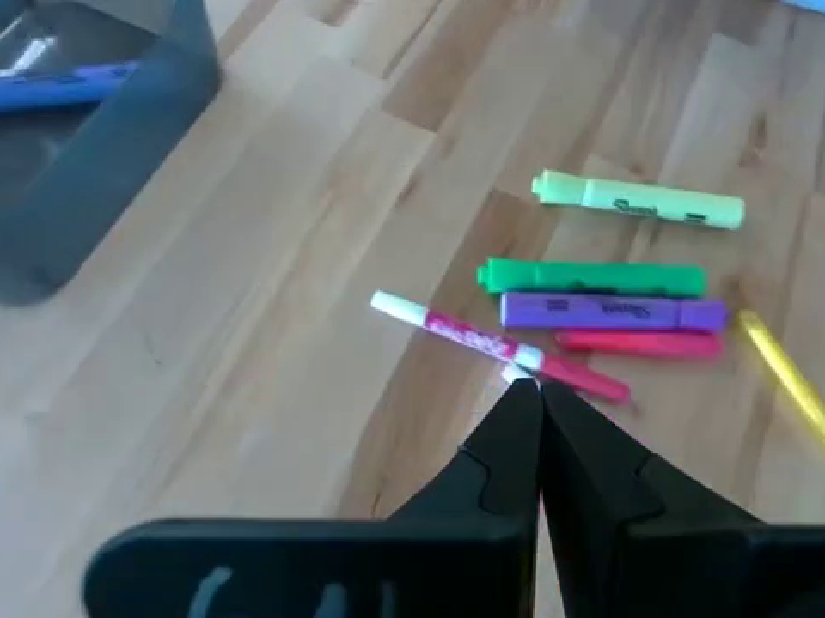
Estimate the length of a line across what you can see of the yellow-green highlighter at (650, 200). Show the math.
Physical span ≈ 12.2 cm
Endpoints: (531, 184), (742, 214)
Span in pixels = √((742 - 531)² + (214 - 184)²) = 213 px
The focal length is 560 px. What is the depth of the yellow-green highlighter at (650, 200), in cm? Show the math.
Distance from the camera = focal length · physical span / span in pixels = 560 · 12.2 / 213 = 32.1 cm
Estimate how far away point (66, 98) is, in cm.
29.2
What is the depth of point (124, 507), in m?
0.239
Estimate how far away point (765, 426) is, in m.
0.286
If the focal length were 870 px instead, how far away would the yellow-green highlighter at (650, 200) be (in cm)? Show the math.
Distance from the camera = focal length · physical span / span in pixels = 870 · 12.2 / 213 = 49.8 cm
